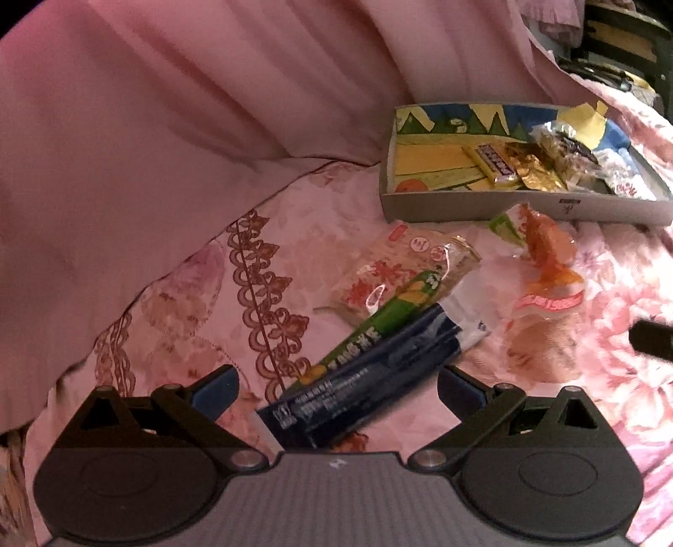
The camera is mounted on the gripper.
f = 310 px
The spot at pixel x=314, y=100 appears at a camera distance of 39 centimeters.
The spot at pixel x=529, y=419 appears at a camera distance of 8 centimeters.
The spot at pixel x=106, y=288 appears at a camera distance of 30 centimeters.
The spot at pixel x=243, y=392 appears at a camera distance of 21 centimeters.
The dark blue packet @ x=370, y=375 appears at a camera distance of 18 centimeters.
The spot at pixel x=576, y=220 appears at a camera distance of 24 centimeters.
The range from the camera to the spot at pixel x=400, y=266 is 23 centimeters.
